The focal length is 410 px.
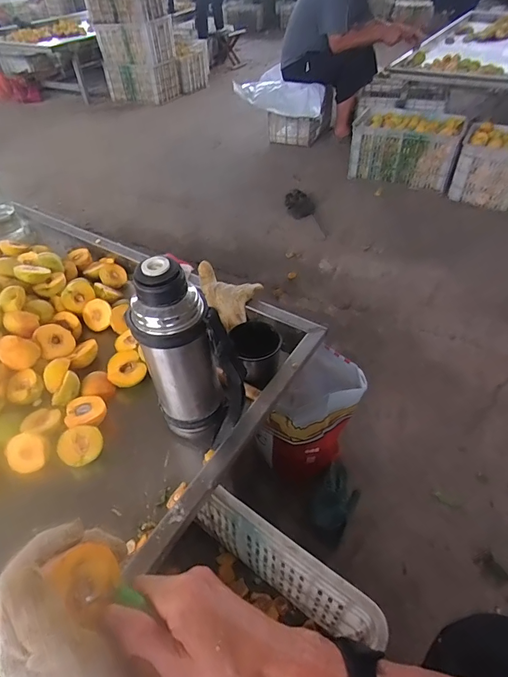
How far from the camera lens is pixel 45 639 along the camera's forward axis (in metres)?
0.243

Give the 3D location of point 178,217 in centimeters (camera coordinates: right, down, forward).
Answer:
(-41.7, -67.1, 224.3)

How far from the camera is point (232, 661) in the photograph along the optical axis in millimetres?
264

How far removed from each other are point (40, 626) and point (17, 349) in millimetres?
536

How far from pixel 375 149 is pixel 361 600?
102.65 inches

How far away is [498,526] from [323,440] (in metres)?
0.428

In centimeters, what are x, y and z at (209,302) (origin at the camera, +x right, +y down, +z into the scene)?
(-9.0, -7.2, 82.3)

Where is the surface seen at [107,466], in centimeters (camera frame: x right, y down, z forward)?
(-22.3, 19.6, 61.9)

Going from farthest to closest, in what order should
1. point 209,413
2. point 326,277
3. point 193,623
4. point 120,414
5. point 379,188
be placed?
point 379,188 > point 326,277 > point 120,414 > point 209,413 > point 193,623

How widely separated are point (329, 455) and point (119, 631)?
0.791m

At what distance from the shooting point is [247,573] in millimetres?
856

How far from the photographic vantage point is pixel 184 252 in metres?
2.317

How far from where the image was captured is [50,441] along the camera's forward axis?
61.9 cm

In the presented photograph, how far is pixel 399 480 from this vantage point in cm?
98.2

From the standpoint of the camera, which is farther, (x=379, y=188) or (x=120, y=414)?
(x=379, y=188)

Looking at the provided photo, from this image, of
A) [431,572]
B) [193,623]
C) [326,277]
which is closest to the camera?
[193,623]

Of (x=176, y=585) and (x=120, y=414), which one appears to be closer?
(x=176, y=585)

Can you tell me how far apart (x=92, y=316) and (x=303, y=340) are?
1.402 ft

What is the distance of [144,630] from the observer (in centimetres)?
27.5

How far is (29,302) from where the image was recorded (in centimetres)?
79.5

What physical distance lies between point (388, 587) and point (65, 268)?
989 mm

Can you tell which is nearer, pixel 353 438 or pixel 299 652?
pixel 299 652

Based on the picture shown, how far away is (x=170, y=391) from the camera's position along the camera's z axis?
585 mm
